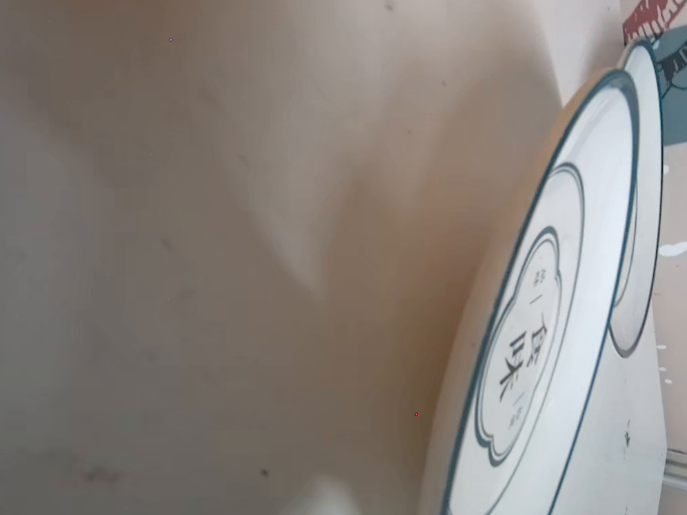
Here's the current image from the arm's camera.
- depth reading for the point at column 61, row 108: 70 mm
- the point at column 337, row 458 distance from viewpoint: 107 mm
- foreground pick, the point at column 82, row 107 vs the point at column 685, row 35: The point at column 82, row 107
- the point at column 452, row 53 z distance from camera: 136 mm
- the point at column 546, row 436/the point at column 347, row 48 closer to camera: The point at column 347, row 48
